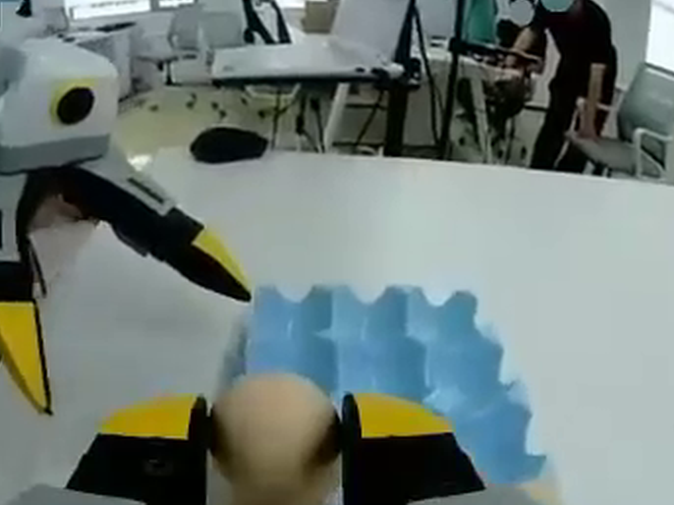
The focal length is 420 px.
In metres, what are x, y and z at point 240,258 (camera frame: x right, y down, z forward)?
(-0.080, 0.006, 0.343)

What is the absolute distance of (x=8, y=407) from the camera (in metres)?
0.180

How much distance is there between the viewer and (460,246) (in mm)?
387

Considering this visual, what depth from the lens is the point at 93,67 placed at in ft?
0.552

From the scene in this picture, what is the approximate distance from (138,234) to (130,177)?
0.117 feet

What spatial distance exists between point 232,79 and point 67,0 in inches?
171.47

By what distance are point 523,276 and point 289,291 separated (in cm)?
21.1

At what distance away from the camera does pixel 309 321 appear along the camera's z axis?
0.823ft

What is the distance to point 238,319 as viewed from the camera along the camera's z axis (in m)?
0.280

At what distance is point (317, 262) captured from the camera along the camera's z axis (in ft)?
1.137

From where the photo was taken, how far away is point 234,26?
330.3 cm

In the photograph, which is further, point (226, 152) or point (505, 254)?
point (226, 152)

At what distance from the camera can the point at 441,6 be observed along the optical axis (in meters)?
3.412

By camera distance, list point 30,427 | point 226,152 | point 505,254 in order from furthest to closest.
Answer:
1. point 226,152
2. point 505,254
3. point 30,427

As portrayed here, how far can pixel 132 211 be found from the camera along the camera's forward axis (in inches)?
8.87

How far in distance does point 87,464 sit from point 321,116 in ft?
7.137

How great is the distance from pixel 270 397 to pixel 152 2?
4412 millimetres

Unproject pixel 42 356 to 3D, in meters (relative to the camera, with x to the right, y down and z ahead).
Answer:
(-0.118, 0.047, 0.136)

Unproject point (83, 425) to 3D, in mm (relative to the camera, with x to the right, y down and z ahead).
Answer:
(-135, 102, 187)

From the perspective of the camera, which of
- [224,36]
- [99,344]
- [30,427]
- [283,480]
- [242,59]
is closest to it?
[283,480]

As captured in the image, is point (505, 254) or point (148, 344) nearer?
point (148, 344)

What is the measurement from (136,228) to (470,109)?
85.82 inches

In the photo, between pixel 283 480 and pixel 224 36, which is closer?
pixel 283 480
